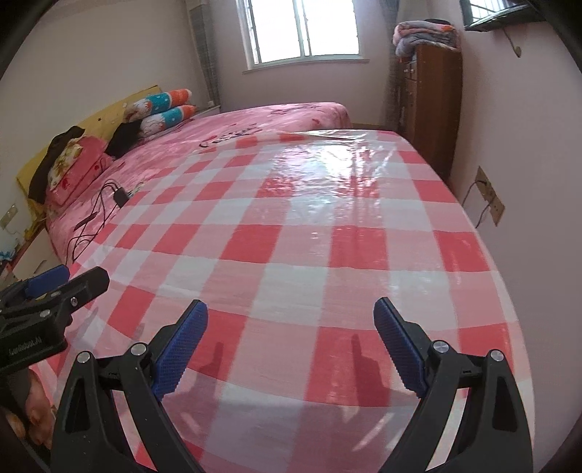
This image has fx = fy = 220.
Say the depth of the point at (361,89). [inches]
76.9 in
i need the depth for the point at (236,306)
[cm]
17.9 cm
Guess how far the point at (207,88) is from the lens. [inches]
95.3 in
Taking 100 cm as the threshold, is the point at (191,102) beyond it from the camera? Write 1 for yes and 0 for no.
1
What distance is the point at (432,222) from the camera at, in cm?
21.7 cm
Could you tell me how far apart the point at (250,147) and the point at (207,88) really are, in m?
2.934 m
